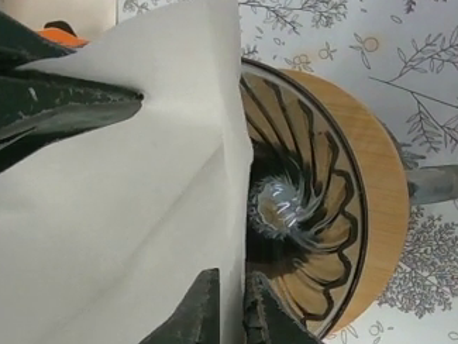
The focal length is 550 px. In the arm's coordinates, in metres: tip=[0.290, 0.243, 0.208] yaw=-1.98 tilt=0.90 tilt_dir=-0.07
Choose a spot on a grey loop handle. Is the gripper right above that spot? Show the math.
Grey loop handle: pixel (440, 182)
Where the gripper would land: (302, 255)
Offset right in the image ≈ 0.049 m
Offset up in the image ≈ 0.028 m
Image right, in the arm's axes = (cos(yaw), sin(yaw)) = (cos(-1.98), sin(-1.98)) = (-0.398, -0.917)
Image up, in the arm's axes = (-sin(yaw), cos(yaw)) = (0.917, -0.398)
Move = offset right * image right + offset up * image up = 0.049 * (-0.398, -0.917) + 0.028 * (0.917, -0.398) = (0.006, -0.056) m
New position = tip + move = (0.290, 0.243) + (0.006, -0.056) = (0.296, 0.187) m
Length of the move = sqrt(0.006^2 + (-0.056)^2) = 0.056 m
Lined up (within 0.02 m)? 0.056 >= 0.02, so no
